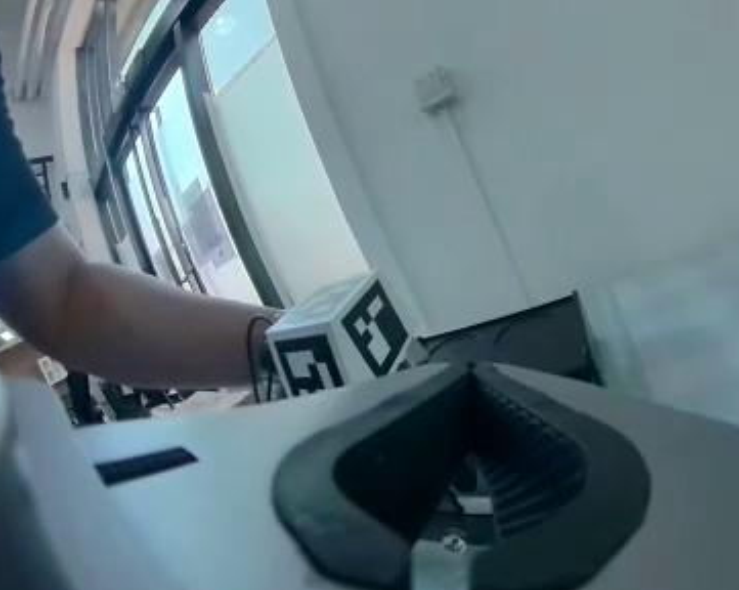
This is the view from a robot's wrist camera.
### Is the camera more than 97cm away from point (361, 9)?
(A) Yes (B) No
(B) No

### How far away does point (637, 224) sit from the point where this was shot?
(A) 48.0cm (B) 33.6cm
(A) 48.0cm

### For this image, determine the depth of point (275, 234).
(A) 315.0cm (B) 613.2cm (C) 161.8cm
(C) 161.8cm

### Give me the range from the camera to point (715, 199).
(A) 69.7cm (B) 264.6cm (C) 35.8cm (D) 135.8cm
(C) 35.8cm

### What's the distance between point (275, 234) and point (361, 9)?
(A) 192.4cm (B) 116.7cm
(B) 116.7cm

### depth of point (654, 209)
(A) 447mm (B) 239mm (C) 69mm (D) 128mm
(A) 447mm

